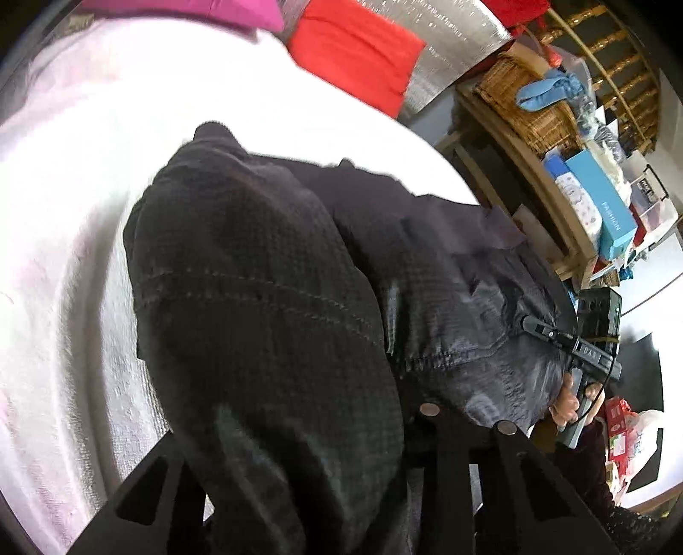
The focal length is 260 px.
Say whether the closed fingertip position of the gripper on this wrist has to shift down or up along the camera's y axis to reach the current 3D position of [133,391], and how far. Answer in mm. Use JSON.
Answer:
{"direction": "down", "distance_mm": 21}

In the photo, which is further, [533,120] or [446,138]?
[446,138]

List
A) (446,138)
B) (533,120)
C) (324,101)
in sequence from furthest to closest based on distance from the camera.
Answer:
(446,138), (533,120), (324,101)

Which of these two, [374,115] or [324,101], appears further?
[374,115]

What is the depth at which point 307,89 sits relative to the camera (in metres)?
0.386

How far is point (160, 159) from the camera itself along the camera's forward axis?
0.572 feet

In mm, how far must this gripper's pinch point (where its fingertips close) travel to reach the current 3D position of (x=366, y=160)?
342

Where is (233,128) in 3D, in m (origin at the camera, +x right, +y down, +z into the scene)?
(-0.126, -0.193, 0.244)

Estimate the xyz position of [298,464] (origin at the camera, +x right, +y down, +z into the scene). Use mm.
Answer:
(-10, 42, 53)

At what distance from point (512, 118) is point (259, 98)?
0.716 metres

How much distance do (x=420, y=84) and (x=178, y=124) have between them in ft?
2.972

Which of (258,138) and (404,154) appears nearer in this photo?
(258,138)

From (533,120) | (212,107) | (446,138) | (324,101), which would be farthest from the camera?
(446,138)

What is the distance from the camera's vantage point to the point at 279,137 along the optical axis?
0.279 metres

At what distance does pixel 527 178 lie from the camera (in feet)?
1.886

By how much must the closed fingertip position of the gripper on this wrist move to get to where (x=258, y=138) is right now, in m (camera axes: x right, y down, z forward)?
(-0.096, -0.215, 0.126)

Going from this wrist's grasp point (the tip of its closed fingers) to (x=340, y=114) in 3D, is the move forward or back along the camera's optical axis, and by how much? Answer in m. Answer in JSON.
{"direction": "forward", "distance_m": 0.276}

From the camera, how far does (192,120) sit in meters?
0.217

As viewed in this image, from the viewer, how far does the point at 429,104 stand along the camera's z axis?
0.830 meters

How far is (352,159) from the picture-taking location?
34.6 cm

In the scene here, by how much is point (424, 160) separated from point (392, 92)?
26.1 cm

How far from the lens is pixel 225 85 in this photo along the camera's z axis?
0.881ft

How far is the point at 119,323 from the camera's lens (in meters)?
0.113

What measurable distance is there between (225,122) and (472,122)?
1060 millimetres

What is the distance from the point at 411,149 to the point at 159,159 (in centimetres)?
54.6

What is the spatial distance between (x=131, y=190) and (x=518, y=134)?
909 mm

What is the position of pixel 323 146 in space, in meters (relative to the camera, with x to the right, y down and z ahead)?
(-0.023, -0.201, 0.320)
